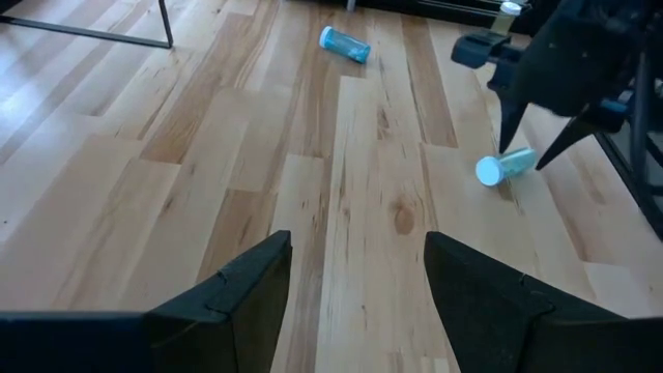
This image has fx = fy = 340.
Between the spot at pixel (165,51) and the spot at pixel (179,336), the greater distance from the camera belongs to the spot at pixel (165,51).
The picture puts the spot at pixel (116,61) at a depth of 36.9 cm.
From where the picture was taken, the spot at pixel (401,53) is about 46.4 cm away.
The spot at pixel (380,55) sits 45.2 cm from the camera.
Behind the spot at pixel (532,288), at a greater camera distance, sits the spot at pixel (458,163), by 27.3 cm.
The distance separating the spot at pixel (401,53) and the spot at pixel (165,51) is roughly 30.2 cm.
